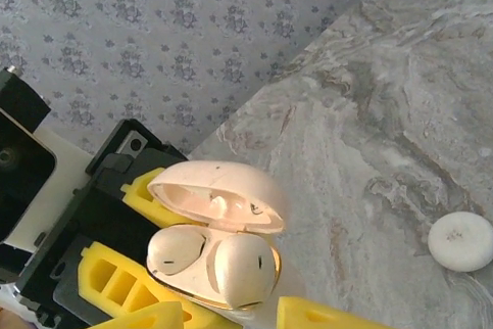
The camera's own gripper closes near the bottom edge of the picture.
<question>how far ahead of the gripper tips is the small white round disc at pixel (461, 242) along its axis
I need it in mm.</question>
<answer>185 mm</answer>
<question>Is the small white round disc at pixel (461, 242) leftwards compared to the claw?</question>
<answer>no</answer>
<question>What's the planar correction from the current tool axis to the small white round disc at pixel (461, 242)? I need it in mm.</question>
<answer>right 184 mm and down 114 mm</answer>
